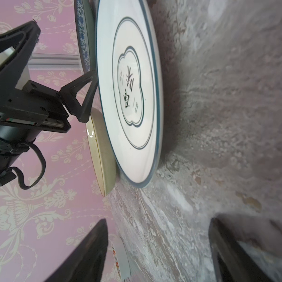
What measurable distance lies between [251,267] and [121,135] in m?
0.186

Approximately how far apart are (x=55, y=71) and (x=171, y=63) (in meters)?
0.696

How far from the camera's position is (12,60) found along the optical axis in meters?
0.164

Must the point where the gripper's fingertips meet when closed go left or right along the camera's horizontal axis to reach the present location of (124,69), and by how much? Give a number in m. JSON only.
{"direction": "left", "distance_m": 0.027}

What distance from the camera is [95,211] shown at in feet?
1.936

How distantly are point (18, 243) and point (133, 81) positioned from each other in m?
0.604

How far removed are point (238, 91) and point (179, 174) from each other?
71 mm

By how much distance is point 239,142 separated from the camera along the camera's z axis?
2.66 inches

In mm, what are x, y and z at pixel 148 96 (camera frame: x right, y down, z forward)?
(7, -34, 128)

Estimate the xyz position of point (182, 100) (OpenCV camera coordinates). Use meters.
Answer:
(0.027, -0.024, 0.099)

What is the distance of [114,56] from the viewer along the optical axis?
0.630 ft

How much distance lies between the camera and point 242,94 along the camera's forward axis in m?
0.062

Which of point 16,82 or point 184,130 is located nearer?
point 184,130

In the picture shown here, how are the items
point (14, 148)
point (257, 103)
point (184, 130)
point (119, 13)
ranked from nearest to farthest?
point (257, 103) → point (184, 130) → point (119, 13) → point (14, 148)

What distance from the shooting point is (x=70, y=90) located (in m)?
0.277

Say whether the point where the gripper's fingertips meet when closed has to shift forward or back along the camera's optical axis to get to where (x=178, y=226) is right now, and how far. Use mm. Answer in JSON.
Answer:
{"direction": "forward", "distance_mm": 39}

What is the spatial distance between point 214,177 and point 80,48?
400 millimetres

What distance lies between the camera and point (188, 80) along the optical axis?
91 mm

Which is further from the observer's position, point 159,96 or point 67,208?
point 67,208

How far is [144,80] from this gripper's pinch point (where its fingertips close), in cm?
10.3

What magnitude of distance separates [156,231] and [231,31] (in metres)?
0.190

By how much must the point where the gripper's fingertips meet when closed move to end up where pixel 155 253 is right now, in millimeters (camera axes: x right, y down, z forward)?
(10, 86, 108)

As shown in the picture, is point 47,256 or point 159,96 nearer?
point 159,96

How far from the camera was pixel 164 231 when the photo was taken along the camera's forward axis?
6.47 inches

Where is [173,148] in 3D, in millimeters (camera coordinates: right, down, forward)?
(26, 5, 120)

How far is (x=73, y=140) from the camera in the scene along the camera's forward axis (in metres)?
0.625

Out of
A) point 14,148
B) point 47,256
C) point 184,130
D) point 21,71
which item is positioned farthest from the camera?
point 47,256
